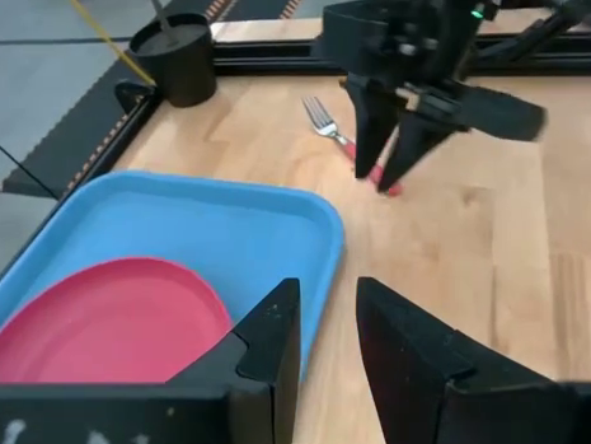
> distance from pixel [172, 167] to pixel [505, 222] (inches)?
16.0 in.
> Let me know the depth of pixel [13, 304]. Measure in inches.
17.2 in.
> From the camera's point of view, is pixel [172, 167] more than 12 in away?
Yes.
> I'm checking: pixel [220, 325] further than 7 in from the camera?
Yes.
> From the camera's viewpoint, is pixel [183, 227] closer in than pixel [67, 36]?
Yes.
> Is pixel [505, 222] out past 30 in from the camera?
No.
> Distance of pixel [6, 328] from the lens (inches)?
15.0 in.
